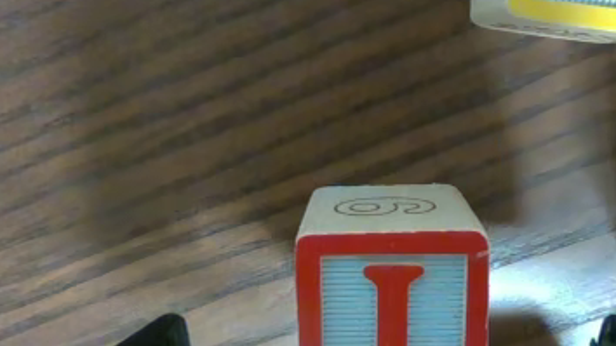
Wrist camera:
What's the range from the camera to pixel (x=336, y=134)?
It's about 11.4 cm away.

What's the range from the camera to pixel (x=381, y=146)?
It's about 11.3 cm away.

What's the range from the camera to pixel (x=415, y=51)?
It's about 10.9 cm away.

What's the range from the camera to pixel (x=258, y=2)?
It's about 11.0 cm away.

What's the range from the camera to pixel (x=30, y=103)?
It's about 11.9 cm away.

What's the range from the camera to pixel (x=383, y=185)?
It's about 11.4 cm away.

